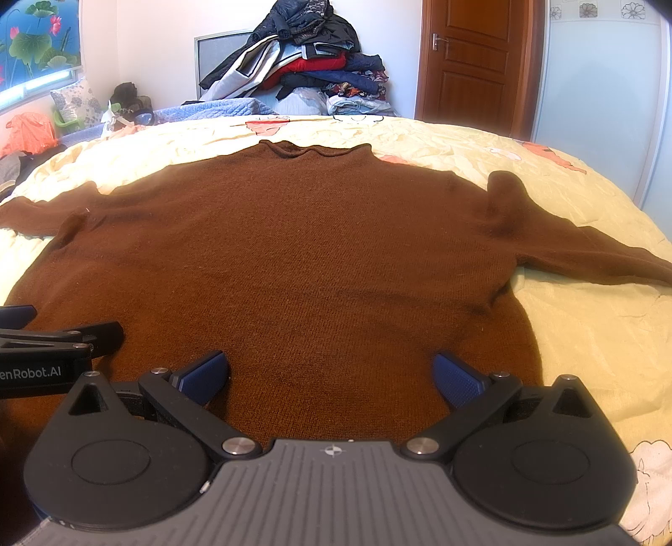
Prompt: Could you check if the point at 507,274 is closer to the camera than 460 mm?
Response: Yes

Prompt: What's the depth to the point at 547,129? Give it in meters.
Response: 0.978 m

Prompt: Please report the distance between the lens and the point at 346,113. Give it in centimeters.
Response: 177.8 cm

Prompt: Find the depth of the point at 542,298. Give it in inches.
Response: 7.2 in

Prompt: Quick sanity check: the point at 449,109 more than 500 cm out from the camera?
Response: No

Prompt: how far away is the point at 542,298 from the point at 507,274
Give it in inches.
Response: 1.4 in

